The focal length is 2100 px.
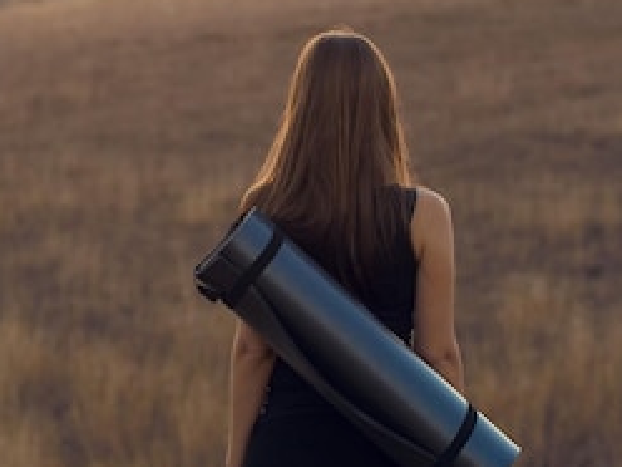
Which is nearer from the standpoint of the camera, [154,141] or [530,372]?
[530,372]

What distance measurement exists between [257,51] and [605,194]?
7.29m

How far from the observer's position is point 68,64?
23.5 meters

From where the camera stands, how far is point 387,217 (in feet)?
14.1

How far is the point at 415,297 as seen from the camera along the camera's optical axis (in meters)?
4.39

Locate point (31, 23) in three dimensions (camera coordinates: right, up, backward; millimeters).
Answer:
(-3848, 2886, -28753)

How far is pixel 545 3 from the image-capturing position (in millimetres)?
25220

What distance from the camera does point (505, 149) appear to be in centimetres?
1860

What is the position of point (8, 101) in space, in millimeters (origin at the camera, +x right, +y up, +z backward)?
(-3097, 1351, -21402)

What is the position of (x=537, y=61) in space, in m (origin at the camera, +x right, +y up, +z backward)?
(2.35, 1.79, -22.03)

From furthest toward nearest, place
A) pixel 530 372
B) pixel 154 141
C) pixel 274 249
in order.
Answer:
1. pixel 154 141
2. pixel 530 372
3. pixel 274 249

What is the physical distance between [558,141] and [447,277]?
14.5m

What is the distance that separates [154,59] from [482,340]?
10319 millimetres

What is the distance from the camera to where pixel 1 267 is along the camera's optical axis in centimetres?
1590

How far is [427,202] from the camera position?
4345 millimetres

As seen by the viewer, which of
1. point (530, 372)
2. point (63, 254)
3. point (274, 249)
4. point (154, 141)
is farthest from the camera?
point (154, 141)

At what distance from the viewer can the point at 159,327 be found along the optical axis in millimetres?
14450

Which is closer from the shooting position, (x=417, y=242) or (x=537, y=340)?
(x=417, y=242)

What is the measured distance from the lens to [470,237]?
1632cm

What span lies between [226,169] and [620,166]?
132 inches

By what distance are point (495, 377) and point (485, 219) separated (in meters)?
3.52

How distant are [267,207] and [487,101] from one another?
52.7ft

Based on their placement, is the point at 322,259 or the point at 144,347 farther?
the point at 144,347
